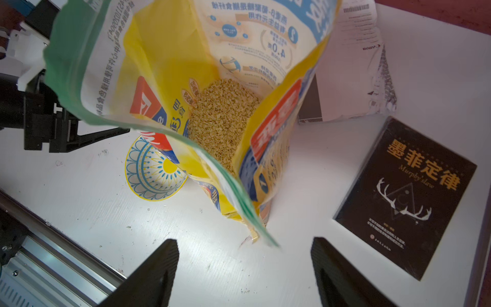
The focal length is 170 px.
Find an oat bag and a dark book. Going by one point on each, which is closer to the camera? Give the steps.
Oat bag: pixel (133, 55), depth ≈ 13.9 cm
Dark book: pixel (404, 195), depth ≈ 29.5 cm
Depths: 13.9 < 29.5
Closer to the camera: oat bag
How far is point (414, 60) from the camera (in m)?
0.350
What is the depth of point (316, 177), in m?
0.326
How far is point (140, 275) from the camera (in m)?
0.067
